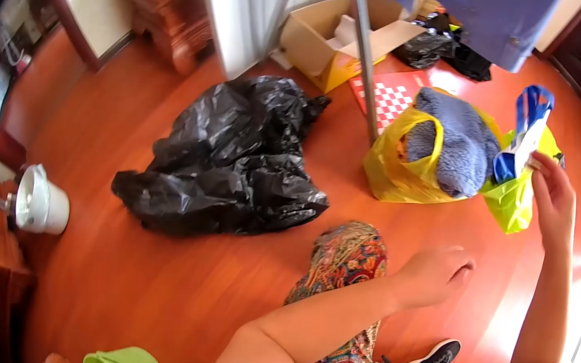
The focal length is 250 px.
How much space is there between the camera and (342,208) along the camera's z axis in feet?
2.67

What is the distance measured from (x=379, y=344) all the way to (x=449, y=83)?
116.7 cm

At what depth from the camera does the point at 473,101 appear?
0.96m

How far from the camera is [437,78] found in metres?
0.97

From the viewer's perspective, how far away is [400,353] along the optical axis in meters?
0.61

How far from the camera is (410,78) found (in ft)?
3.18

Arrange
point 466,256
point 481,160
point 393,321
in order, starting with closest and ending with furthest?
point 466,256, point 481,160, point 393,321

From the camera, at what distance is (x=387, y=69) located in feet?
3.21

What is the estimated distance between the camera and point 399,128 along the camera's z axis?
535 mm

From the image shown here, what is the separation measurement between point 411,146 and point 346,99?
47.9cm

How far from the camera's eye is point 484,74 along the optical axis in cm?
98.8

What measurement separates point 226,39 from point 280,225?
2.088ft

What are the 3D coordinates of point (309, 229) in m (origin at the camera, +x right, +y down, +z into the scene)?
(0.059, 0.158, 0.810)

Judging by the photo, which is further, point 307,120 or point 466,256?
point 307,120

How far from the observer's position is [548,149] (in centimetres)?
46.6

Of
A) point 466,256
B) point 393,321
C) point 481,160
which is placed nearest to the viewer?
point 466,256

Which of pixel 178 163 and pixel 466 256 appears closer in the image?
pixel 466 256

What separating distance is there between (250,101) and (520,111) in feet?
2.43

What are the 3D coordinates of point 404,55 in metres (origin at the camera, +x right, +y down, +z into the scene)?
(0.503, -0.594, 0.958)

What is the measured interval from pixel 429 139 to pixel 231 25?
0.70 m

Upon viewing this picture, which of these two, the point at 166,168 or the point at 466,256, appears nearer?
the point at 466,256

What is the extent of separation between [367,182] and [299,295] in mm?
549

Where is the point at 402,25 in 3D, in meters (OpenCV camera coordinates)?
(0.402, -0.618, 0.756)
